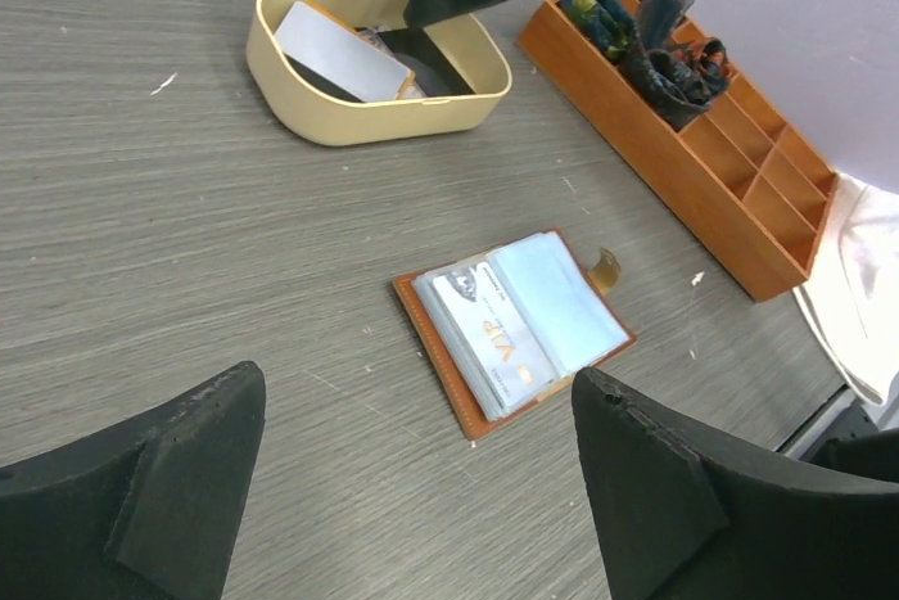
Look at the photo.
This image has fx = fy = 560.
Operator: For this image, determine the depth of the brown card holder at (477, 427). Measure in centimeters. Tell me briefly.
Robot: About 30.9 centimeters.
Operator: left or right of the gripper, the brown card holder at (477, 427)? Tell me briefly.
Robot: It's right for the brown card holder at (477, 427).
